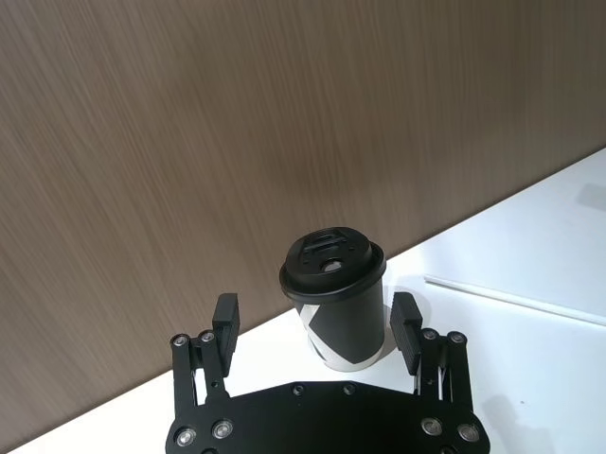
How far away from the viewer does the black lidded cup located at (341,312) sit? 28.7 cm
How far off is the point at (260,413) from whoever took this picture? 12.1 cm
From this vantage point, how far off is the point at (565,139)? 55.2 cm
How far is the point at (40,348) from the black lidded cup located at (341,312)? 27.5 cm
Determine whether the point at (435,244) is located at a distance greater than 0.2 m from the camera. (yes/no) yes
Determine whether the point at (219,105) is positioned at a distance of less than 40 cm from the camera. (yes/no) yes
